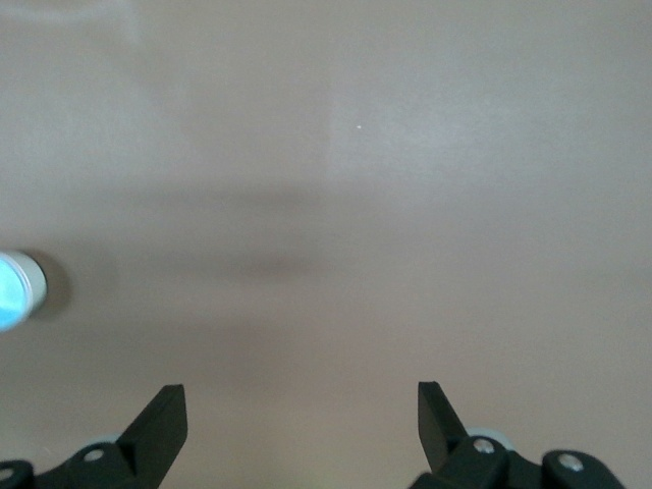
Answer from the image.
The spot at (85, 178) to the spot at (527, 114), how far? Use cm.
66.2 cm
What depth would a depth sensor at the camera report for the spot at (424, 300)? Use cm.
60.3 cm
Distance between the spot at (233, 331) and the spot at (497, 276) please
Use cm.
42.1 cm
Could you estimate how far the spot at (233, 331) is from the camera? Use cm.
64.2 cm
Give me the depth of the spot at (527, 114). Use cm.
53.9 cm
What depth would a depth sensor at the camera report for the spot at (543, 381)? Use cm.
61.5 cm
Guess how far the spot at (85, 178) is from the lens. Use cm.
60.9 cm
